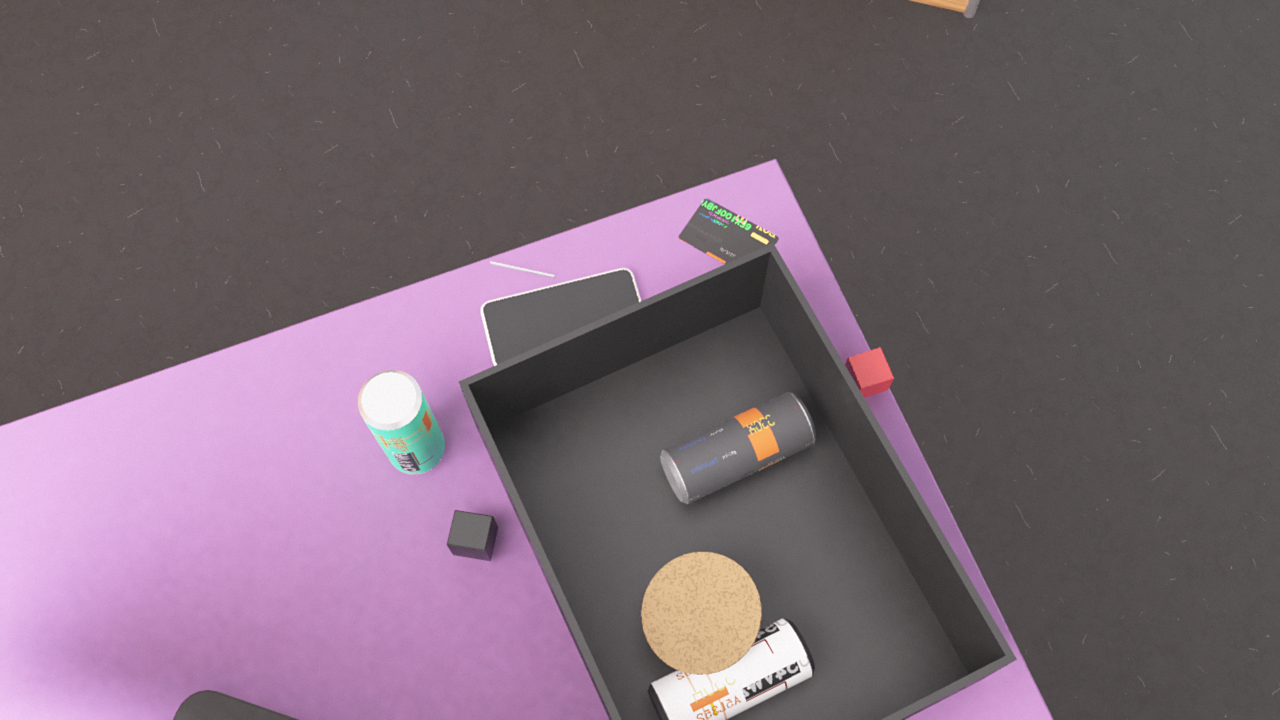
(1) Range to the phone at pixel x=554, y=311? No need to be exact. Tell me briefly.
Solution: Roughly 1.2 m.
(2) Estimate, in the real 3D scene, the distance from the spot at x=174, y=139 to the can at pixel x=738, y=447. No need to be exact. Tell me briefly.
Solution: ~1.6 m
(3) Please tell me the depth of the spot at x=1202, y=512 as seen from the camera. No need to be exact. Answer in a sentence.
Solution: The spot at x=1202, y=512 sits about 2.1 m away.
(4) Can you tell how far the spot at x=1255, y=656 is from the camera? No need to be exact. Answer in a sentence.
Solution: That's 2.0 m.
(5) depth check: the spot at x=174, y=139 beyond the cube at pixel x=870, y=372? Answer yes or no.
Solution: Yes
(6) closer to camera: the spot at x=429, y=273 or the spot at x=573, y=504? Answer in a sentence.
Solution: It's the spot at x=573, y=504.
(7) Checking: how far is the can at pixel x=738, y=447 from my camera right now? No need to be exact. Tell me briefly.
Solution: Close to 1.1 m.
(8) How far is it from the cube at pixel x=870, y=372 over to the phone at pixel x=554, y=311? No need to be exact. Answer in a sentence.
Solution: I get 0.3 m.
